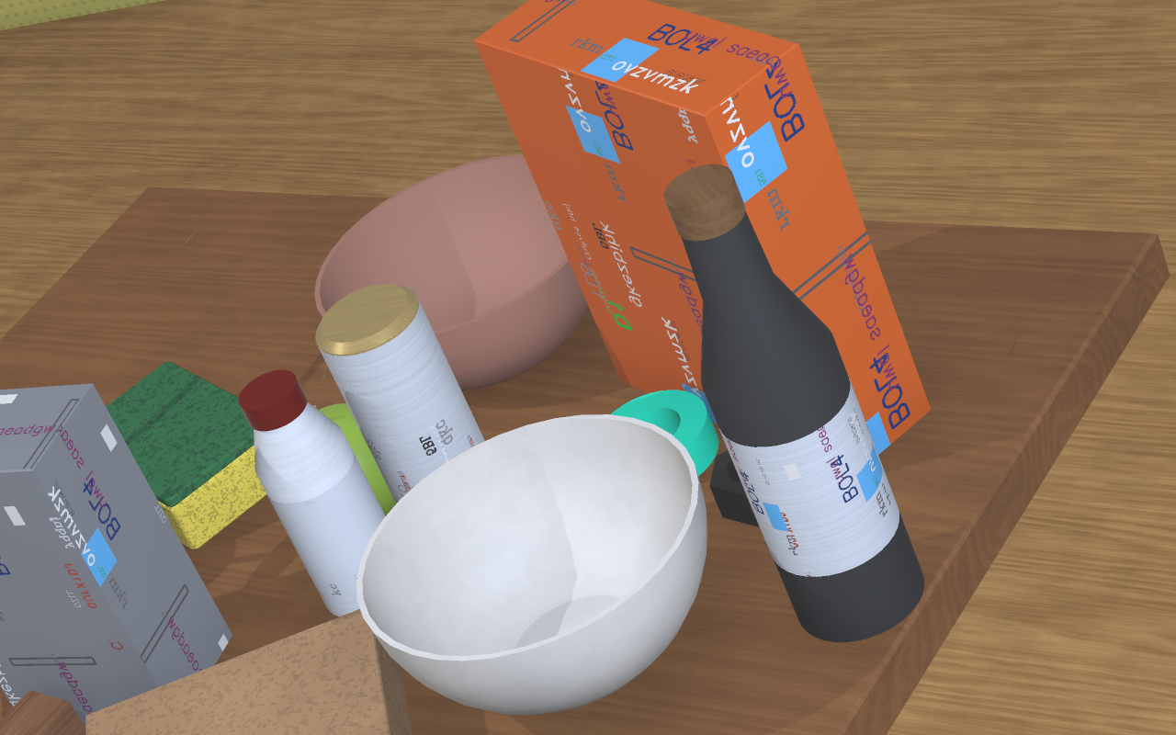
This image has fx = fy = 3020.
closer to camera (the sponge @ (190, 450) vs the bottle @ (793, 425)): The bottle.
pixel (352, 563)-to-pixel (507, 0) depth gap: 2.52 meters.
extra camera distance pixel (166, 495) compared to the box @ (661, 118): 0.21 meters.
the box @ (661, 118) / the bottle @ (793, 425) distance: 0.17 meters.
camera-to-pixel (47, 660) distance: 1.47 meters.
